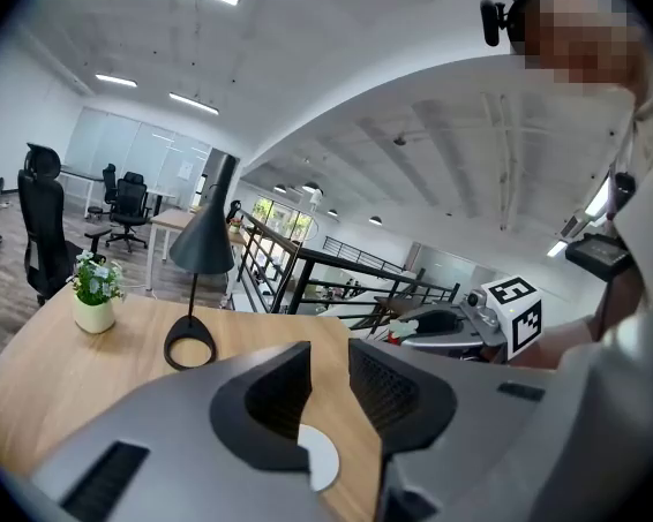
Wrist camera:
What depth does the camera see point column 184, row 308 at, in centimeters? 51.0 cm
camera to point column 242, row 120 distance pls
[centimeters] 359.3 cm
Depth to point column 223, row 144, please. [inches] 145.8 in
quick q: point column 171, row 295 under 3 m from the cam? Yes
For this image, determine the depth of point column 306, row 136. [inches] 68.3 in
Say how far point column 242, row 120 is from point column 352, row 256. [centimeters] 604.5 cm
